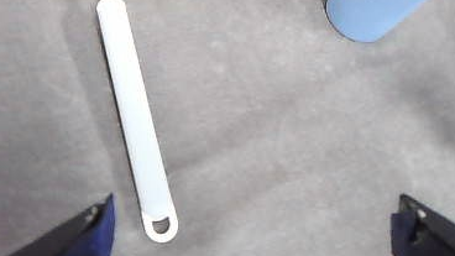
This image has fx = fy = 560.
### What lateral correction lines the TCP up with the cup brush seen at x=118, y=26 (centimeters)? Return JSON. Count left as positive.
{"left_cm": 9.0}

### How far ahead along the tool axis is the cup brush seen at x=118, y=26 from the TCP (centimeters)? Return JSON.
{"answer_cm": 24.9}

